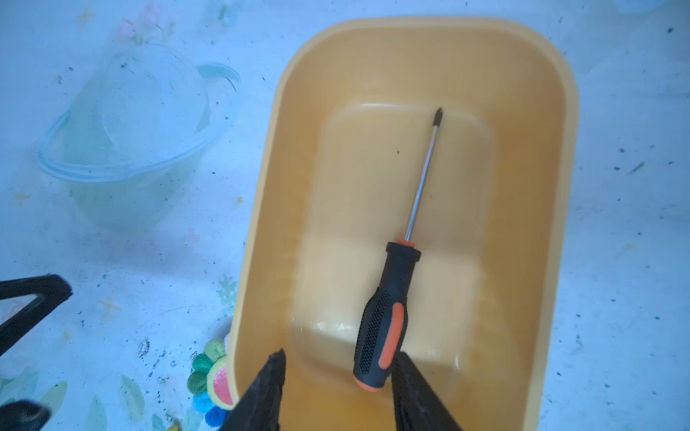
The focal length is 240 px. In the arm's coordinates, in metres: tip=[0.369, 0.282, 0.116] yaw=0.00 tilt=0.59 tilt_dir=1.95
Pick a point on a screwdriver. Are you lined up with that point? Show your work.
Screwdriver: pixel (384, 316)
Spot straight below the gripper: (364, 307)
Error right in the picture ≈ 0.015 m
Error up in the picture ≈ -0.003 m
Picture right, in the arm's axes = (cos(yaw), sin(yaw)) = (cos(0.00), sin(0.00)) = (1.000, 0.000)
Picture up, in the arm's axes = (-sin(yaw), cos(yaw)) = (0.000, 1.000)
Move = error right × picture right + error up × picture up = 0.015 × (1.000, 0.000) + (-0.003) × (0.000, 1.000) = (0.015, -0.003) m
New position = tip + move = (0.369, 0.282) + (0.015, -0.003) = (0.384, 0.279) m
Length of the move = √(0.015² + (-0.003)²) = 0.015 m
Lined up (within 0.02 m)? 0.015 < 0.02, so yes
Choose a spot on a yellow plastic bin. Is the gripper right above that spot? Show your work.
Yellow plastic bin: pixel (367, 81)
Spot straight below the gripper: (364, 307)
Error right in the picture ≈ 0.005 m
Error up in the picture ≈ 0.162 m
Picture right, in the arm's axes = (cos(yaw), sin(yaw)) = (cos(0.00), sin(0.00)) = (1.000, 0.000)
Picture up, in the arm's axes = (-sin(yaw), cos(yaw)) = (0.000, 1.000)
Move = error right × picture right + error up × picture up = 0.005 × (1.000, 0.000) + 0.162 × (0.000, 1.000) = (0.005, 0.162) m
New position = tip + move = (0.369, 0.282) + (0.005, 0.162) = (0.374, 0.444) m
Length of the move = √(0.005² + 0.162²) = 0.162 m
Lined up (within 0.02 m)? 0.162 ≥ 0.02, so no
